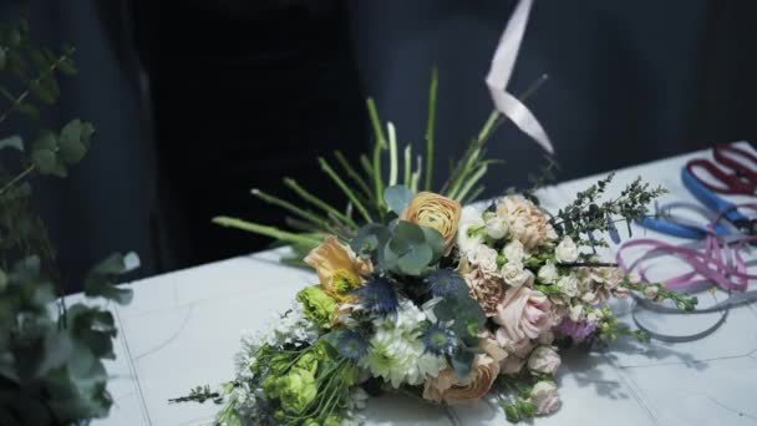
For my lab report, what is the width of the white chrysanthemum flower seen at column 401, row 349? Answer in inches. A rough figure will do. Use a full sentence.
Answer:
Width-wise, the white chrysanthemum flower seen at column 401, row 349 comes in at 3 in.
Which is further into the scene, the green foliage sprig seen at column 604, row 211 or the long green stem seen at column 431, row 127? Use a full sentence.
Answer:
From the camera's viewpoint, the farther of the green foliage sprig seen at column 604, row 211 and the long green stem seen at column 431, row 127 is the long green stem.
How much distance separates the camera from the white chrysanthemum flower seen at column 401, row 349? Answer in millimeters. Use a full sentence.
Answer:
Relative to the camera, the white chrysanthemum flower seen at column 401, row 349 sits at a depth of 1290 mm.
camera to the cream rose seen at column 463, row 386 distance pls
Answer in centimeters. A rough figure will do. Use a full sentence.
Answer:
The cream rose seen at column 463, row 386 appears at a camera distance of 133 cm.
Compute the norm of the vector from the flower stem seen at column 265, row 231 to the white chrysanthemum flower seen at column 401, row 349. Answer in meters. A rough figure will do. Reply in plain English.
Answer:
Straight-line distance, the flower stem seen at column 265, row 231 to the white chrysanthemum flower seen at column 401, row 349: 0.31 m.
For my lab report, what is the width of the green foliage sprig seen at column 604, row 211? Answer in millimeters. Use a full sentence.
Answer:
The real width of the green foliage sprig seen at column 604, row 211 is roughly 58 mm.
